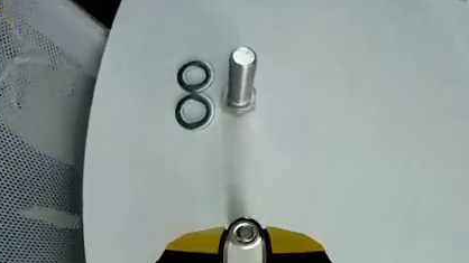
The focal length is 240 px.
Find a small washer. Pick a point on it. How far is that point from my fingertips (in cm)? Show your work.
Where the fingertips would meet: pixel (254, 220), depth: about 12.8 cm
Small washer: pixel (198, 68), depth: about 23.4 cm
Forward = object depth - fingertip depth = 23.4 - 12.8 = 10.6 cm
Right of the fingertips: about -4.8 cm
Down from the fingertips: about -11.1 cm
Total distance = sqrt(forward^2 + right^2 + down^2) = sqrt(10.6^2 + (-4.8)^2 + (-11.1)^2) = 16.1 cm
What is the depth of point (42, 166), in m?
0.176
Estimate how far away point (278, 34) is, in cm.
25.8
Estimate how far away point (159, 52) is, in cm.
24.3
